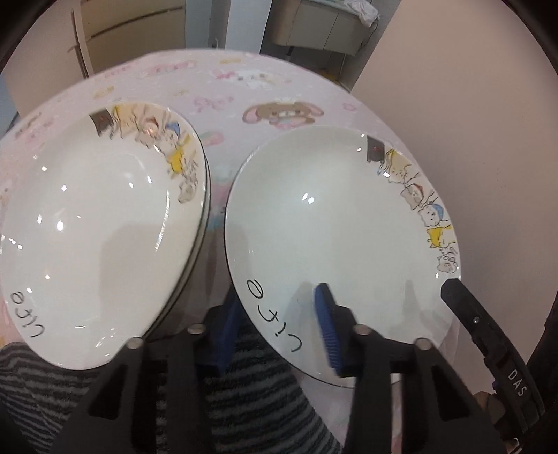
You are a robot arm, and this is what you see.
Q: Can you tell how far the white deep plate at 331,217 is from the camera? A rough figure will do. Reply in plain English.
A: Somewhere near 163 mm.
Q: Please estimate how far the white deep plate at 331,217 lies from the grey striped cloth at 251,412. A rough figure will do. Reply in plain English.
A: ~143 mm
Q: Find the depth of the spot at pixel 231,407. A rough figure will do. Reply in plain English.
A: Maybe 77 mm.
